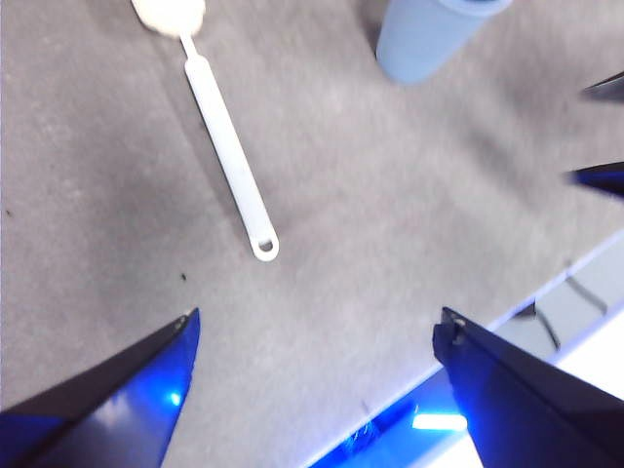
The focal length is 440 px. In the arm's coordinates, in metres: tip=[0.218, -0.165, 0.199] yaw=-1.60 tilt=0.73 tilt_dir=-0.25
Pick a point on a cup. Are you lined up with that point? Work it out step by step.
Cup: at (424, 40)
Where the gripper would land, going straight down: (267, 365)
Error right in the picture ≈ 0.108 m
Error up in the picture ≈ 0.241 m
Picture right, in the arm's axes = (cos(yaw), sin(yaw)) = (cos(-1.60), sin(-1.60)) = (-0.029, -1.000)
Picture up, in the arm's axes = (-sin(yaw), cos(yaw)) = (1.000, -0.029)
Move = error right * picture right + error up * picture up = 0.108 * (-0.029, -1.000) + 0.241 * (1.000, -0.029) = (0.238, -0.115) m
New position = tip + move = (0.218, -0.165) + (0.238, -0.115) = (0.456, -0.280) m
Length of the move = sqrt(0.238^2 + (-0.115)^2) = 0.264 m
Lined up (within 0.02 m)? 0.264 >= 0.02, so no
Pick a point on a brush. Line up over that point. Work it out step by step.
Brush: at (229, 157)
Where the gripper would land, going straight down: (267, 365)
Error right in the picture ≈ -0.036 m
Error up in the picture ≈ 0.147 m
Picture right, in the arm's axes = (cos(yaw), sin(yaw)) = (cos(-1.60), sin(-1.60)) = (-0.029, -1.000)
Picture up, in the arm's axes = (-sin(yaw), cos(yaw)) = (1.000, -0.029)
Move = error right * picture right + error up * picture up = -0.036 * (-0.029, -1.000) + 0.147 * (1.000, -0.029) = (0.148, 0.032) m
New position = tip + move = (0.218, -0.165) + (0.148, 0.032) = (0.366, -0.133) m
Length of the move = sqrt(0.148^2 + 0.032^2) = 0.151 m
Lined up before moving (within 0.02 m)? 0.151 >= 0.02, so no
